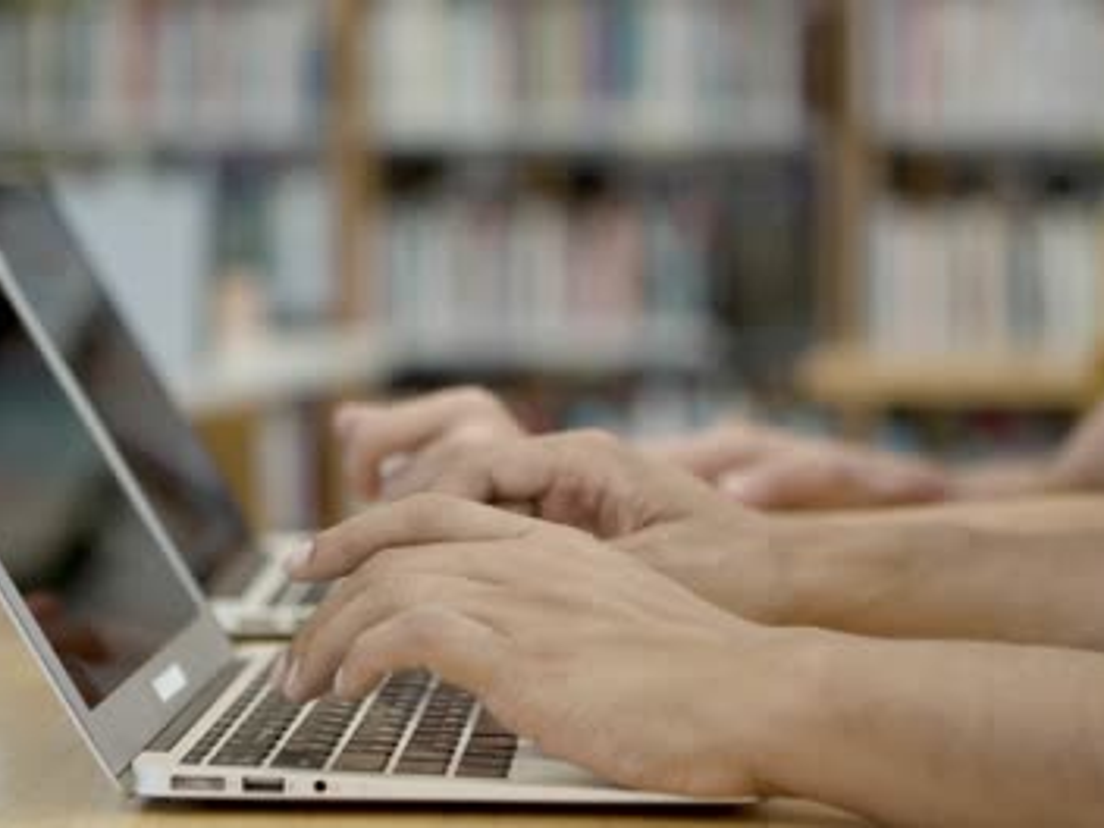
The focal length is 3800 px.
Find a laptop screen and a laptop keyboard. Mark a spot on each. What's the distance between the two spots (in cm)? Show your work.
Laptop screen: at (29, 475), depth ≈ 130.3 cm
Laptop keyboard: at (362, 732), depth ≈ 126.1 cm
Difference in the image plane ≈ 14.4 cm
Depth difference = 130.3 - 126.1 = 4.2 cm
Distance = sqrt(difference in the image plane^2 + depth difference^2) = sqrt(14.4^2 + 4.2^2) = 15.0 cm
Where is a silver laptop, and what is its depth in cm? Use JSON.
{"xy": [133, 403], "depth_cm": 155.5}
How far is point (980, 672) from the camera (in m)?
1.180
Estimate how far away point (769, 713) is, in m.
1.171
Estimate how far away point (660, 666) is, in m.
1.183
